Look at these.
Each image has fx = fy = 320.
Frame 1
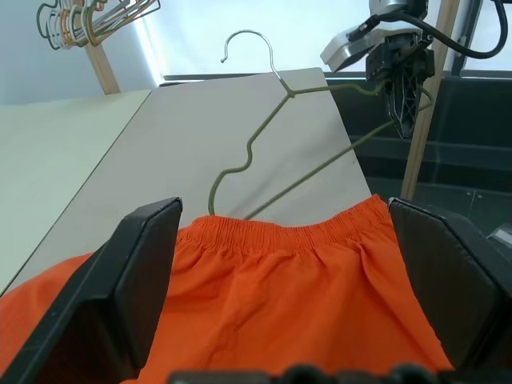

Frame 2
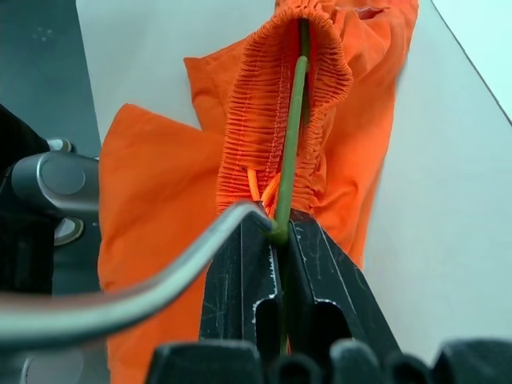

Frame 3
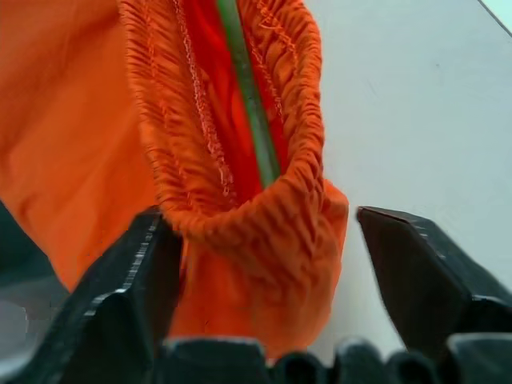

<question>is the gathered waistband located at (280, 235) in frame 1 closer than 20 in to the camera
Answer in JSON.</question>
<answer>{"answer": true}</answer>
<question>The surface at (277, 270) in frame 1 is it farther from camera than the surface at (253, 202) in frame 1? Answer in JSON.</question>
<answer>{"answer": false}</answer>
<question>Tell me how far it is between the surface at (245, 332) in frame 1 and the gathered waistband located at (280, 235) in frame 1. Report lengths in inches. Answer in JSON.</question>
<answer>{"answer_in": 4.0}</answer>
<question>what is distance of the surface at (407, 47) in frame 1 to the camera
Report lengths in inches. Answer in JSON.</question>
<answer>{"answer_in": 13.2}</answer>
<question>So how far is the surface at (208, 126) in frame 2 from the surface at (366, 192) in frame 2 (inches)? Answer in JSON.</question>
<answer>{"answer_in": 6.1}</answer>
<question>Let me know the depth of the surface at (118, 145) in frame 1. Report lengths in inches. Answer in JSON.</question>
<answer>{"answer_in": 22.1}</answer>
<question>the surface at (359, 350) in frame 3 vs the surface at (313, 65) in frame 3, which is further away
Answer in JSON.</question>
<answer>{"answer": "surface at (313, 65) in frame 3"}</answer>
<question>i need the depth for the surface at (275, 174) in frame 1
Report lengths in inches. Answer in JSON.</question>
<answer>{"answer_in": 16.3}</answer>
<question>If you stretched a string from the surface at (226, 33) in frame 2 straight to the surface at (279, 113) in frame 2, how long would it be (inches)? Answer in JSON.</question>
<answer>{"answer_in": 11.0}</answer>
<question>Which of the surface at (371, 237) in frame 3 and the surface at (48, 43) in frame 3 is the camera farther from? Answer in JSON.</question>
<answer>{"answer": "surface at (48, 43) in frame 3"}</answer>
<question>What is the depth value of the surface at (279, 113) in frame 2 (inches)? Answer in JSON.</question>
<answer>{"answer_in": 4.8}</answer>
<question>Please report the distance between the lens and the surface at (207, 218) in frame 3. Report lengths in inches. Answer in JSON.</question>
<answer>{"answer_in": 2.8}</answer>
